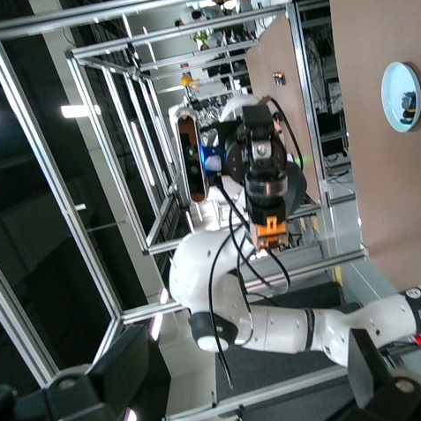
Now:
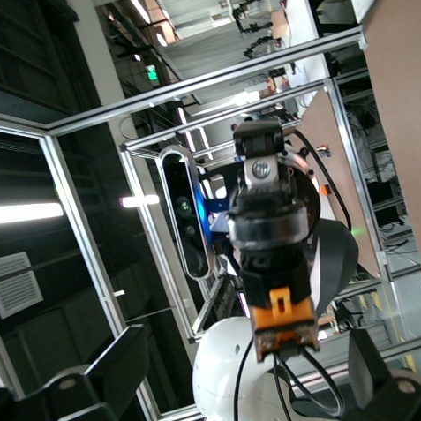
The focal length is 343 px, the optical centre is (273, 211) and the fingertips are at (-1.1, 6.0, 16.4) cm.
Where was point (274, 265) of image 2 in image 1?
[270, 205]
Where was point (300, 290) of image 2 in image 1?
[280, 217]
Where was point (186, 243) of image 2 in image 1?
[190, 179]
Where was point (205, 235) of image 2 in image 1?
[204, 173]
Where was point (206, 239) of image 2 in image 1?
[204, 176]
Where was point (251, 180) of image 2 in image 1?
[256, 156]
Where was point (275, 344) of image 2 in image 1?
[266, 244]
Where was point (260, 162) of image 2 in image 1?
[262, 145]
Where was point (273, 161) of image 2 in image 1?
[269, 145]
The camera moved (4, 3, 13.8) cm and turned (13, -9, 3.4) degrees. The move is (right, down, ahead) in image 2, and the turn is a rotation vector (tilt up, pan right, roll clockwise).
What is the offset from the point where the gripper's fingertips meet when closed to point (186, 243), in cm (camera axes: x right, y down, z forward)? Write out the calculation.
Same point in image 1: (190, 179)
Lens distortion: small
With the camera's turn undone = (190, 179) rotated by (-13, 9, -3.4) degrees = (246, 260)
Disparity in x = 246 − 186 = 60 px
Pixels from centre = 246 − 273 = -27 px
Depth = (focal length × move right − pixels from centre × move ahead) ÷ disparity = (343 × 4 − (-27) × 13.8) ÷ 60 = (1372 − (-372.6)) ÷ 60 = 1744.6 ÷ 60 = 29.1 cm
Right of the camera = (x − centre x) × depth ÷ focal length = (186 − 273) × 29.1 ÷ 343 = -7.4 cm
Down from the camera = (y − centre y) × depth ÷ focal length = (243 − 211) × 29.1 ÷ 343 = 2.7 cm
Offset = (right, down, depth) − fingertips = (-7.4, 2.7, 29.1) − (-1.1, 6.0, 16.4) = (-6.3, -3.3, 12.7) cm
Would the fingertips close on that exact spot? no
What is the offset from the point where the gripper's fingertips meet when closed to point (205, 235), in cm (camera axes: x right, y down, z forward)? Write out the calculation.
Same point in image 1: (204, 173)
Lens distortion: small
With the camera's turn undone = (204, 173) rotated by (-13, 9, -3.4) degrees = (259, 254)
Disparity in x = 259 − 205 = 54 px
Pixels from centre = 259 − 273 = -14 px
Depth = (focal length × move right − pixels from centre × move ahead) ÷ disparity = (343 × 4 − (-14) × 13.8) ÷ 54 = (1372 − (-193.2)) ÷ 54 = 1565.2 ÷ 54 = 29.0 cm
Right of the camera = (x − centre x) × depth ÷ focal length = (205 − 273) × 29.0 ÷ 343 = -5.7 cm
Down from the camera = (y − centre y) × depth ÷ focal length = (235 − 211) × 29.0 ÷ 343 = 2.0 cm
Offset = (right, down, depth) − fingertips = (-5.7, 2.0, 29.0) − (-1.1, 6.0, 16.4) = (-4.6, -4.0, 12.6) cm
Would the fingertips close on that exact spot? no
